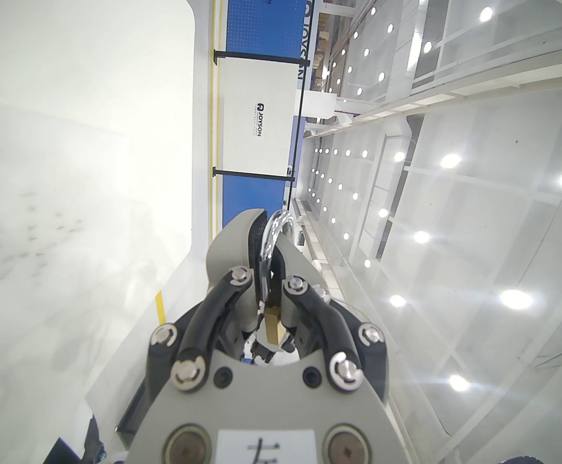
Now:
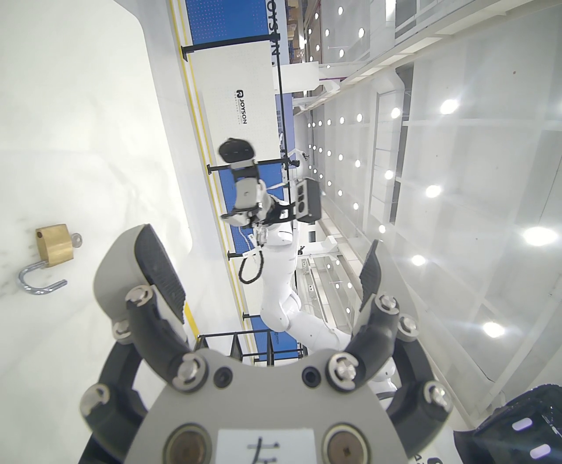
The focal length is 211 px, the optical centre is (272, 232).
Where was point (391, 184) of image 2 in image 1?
[384, 222]
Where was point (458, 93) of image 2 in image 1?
[461, 151]
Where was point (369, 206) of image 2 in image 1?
[358, 238]
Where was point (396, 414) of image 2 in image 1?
on the gripper
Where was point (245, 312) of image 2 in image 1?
hidden
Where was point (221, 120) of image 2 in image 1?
[237, 127]
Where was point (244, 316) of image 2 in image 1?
hidden
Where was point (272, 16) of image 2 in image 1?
[303, 43]
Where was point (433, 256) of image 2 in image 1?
[412, 299]
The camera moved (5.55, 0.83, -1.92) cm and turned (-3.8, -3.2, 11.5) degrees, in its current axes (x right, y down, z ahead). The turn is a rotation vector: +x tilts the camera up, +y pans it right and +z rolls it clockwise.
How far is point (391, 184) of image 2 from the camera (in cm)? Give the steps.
In image 1: (384, 222)
Lens distortion: small
Corrected for the turn = (384, 222) rotated by (3.8, 3.2, -11.5) degrees = (395, 183)
Disparity in x = 395 - 391 = 4 px, too small to triangulate
Estimated depth ~ 578.1 cm
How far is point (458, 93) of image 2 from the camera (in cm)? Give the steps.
In image 1: (461, 151)
Lens distortion: too large to triangulate
Estimated depth ~ 363.8 cm
